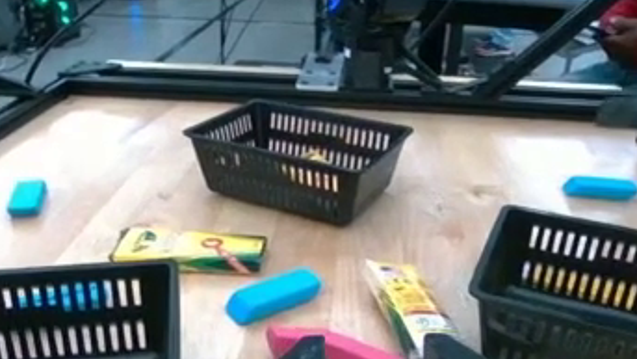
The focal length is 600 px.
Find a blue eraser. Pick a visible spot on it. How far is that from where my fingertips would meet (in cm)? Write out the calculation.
Where the fingertips would meet: pixel (370, 355), depth ≈ 11.0 cm
Blue eraser: pixel (272, 296), depth ≈ 36.3 cm
Ahead = object depth − fingertip depth = 36.3 − 11.0 = 25.3 cm
Right of the fingertips ≈ -3.6 cm
Down from the fingertips ≈ 0.9 cm
Total distance = √(ahead² + right² + down²) = √(25.3² + (-3.6)² + 0.9²) = 25.6 cm
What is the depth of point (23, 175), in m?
0.54
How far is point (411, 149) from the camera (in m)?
0.61
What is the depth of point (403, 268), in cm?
38.3
